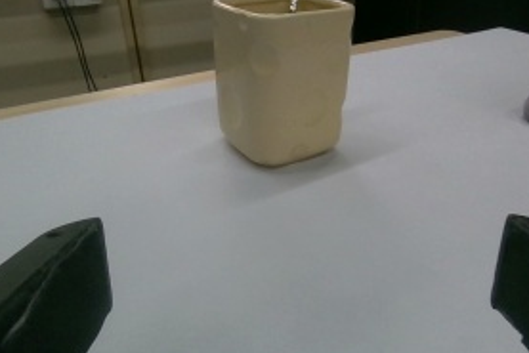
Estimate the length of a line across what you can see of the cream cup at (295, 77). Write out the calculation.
Physical size ≈ 9.6 cm
Edges: (217, 80), (349, 75)
Size in the image = √((349 − 217)² + (80 − 75)²) = 132 px
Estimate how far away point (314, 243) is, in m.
0.246
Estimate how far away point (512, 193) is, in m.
0.286
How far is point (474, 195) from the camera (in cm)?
28.5
